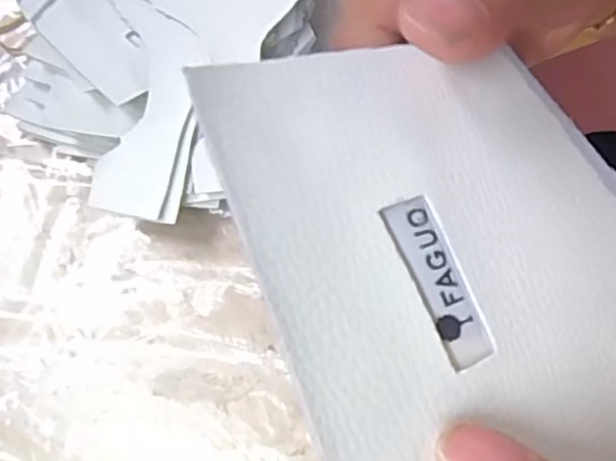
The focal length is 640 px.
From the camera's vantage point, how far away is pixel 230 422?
341mm

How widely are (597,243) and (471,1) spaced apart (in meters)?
0.061

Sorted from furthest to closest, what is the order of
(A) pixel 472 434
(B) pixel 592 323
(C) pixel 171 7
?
(C) pixel 171 7, (B) pixel 592 323, (A) pixel 472 434

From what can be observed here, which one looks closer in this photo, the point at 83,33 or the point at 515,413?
the point at 515,413

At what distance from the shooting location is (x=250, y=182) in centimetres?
11.6

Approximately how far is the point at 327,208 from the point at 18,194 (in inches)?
12.49

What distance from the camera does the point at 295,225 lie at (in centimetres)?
11.6

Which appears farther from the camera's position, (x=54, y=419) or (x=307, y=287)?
(x=54, y=419)

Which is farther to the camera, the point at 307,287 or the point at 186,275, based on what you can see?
the point at 186,275

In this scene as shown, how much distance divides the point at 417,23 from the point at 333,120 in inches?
0.97

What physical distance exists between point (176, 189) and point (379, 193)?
24.3cm

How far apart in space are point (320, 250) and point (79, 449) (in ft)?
0.907

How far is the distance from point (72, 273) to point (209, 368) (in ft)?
0.303

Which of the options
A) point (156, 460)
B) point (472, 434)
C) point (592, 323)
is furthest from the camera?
point (156, 460)

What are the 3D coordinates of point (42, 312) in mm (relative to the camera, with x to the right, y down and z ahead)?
(-136, 43, 368)

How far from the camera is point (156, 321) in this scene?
1.186 feet

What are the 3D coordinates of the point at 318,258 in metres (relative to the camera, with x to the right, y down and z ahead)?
(0.002, 0.005, 0.115)

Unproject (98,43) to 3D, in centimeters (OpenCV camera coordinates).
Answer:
(-11.2, -10.3, 37.9)

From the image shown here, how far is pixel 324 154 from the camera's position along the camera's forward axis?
0.400 ft

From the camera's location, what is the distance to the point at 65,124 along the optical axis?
379 millimetres

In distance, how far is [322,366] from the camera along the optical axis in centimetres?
10.8

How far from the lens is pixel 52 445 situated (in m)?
0.347

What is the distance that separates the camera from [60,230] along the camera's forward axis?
1.254 ft
